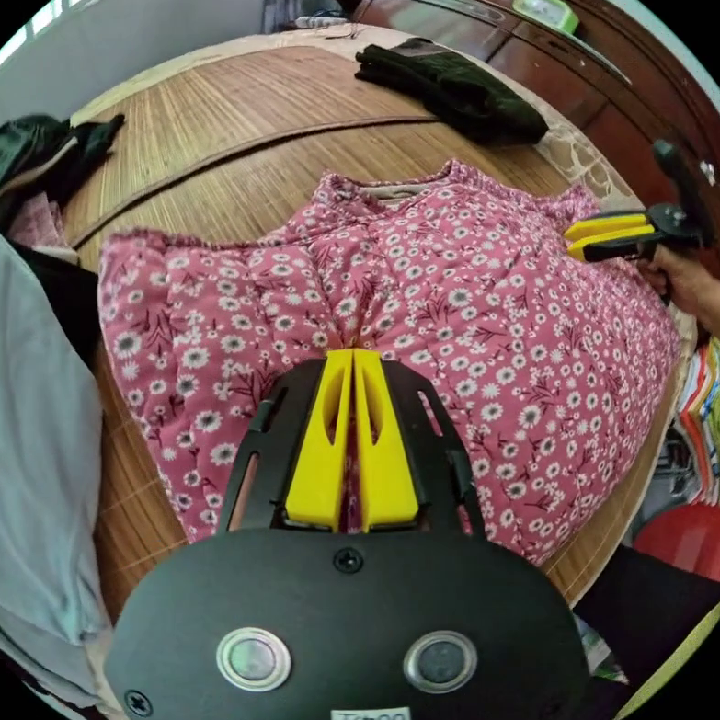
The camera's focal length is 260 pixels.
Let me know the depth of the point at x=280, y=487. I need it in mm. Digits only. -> 64
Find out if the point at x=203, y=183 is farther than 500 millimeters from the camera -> No.
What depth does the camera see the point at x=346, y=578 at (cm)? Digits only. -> 4.2
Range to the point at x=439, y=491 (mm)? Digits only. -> 66
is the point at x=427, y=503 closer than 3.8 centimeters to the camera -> No.
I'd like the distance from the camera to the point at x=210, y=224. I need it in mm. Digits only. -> 214
